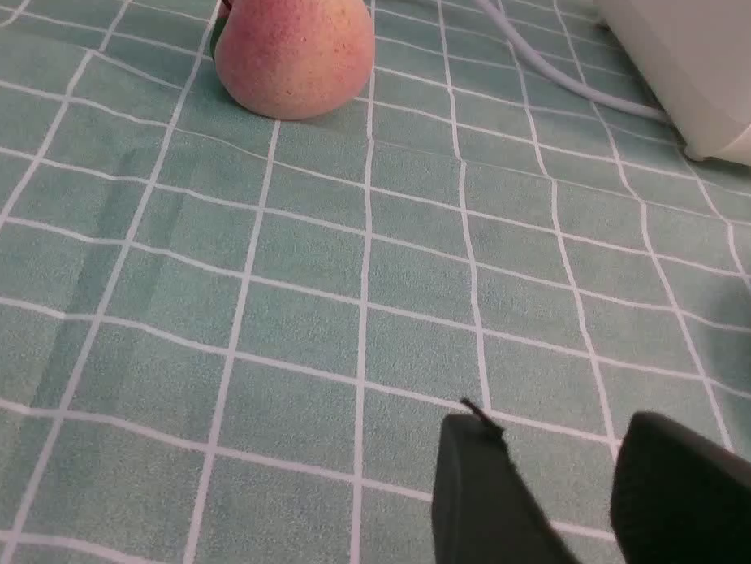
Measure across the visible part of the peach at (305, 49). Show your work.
Actual span ≈ 7.2 cm
Edge pixels: (213, 49), (373, 49)
Span in pixels = 373 - 213 = 160 px
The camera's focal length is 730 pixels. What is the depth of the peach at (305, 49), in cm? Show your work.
Depth = focal length · actual span / span in pixels = 730 · 7.2 / 160 = 32.9 cm
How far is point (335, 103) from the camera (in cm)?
33.4
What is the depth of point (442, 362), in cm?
27.3
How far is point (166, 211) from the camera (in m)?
0.286
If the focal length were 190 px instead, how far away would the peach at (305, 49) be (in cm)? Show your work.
Depth = focal length · actual span / span in pixels = 190 · 7.2 / 160 = 8.6 cm
